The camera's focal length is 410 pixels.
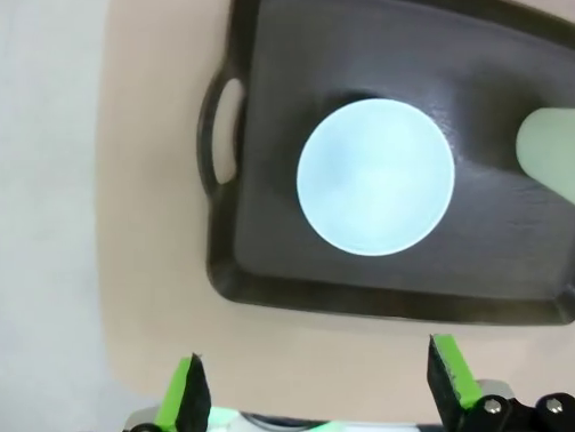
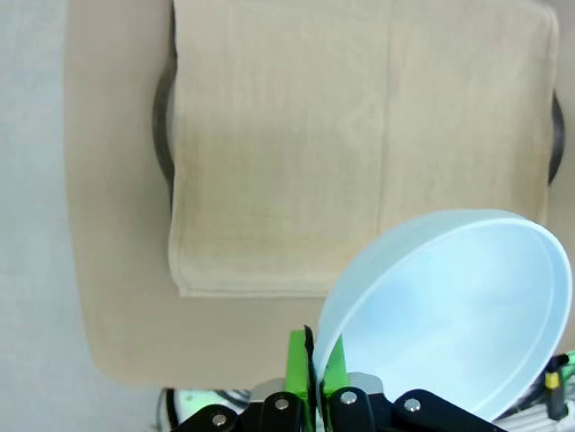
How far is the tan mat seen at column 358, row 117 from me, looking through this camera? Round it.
39 cm.
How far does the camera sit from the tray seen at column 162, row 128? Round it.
36 cm.
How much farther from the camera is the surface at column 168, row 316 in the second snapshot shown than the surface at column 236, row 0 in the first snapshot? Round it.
12 cm.
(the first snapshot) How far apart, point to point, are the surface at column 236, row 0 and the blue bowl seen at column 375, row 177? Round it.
18 cm.
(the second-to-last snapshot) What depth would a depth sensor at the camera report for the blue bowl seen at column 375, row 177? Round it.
31 cm.
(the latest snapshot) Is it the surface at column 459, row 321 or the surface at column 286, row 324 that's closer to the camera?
The surface at column 459, row 321.
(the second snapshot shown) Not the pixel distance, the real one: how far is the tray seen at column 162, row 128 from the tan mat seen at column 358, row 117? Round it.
19 cm.
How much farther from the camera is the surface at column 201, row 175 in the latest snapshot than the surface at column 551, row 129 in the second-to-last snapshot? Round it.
11 cm.
